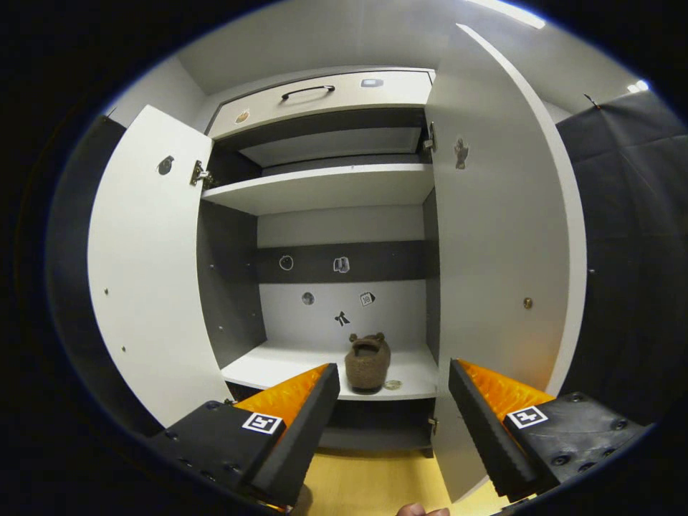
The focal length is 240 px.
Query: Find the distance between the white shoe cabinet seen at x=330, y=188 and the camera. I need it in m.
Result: Around 0.458 metres.
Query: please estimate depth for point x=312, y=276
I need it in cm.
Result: Around 66.7 centimetres.
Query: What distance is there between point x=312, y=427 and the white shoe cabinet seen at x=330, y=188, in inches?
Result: Around 17.9 inches.
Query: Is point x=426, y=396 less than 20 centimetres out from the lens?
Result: No.
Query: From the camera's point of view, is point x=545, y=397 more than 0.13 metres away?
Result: No.
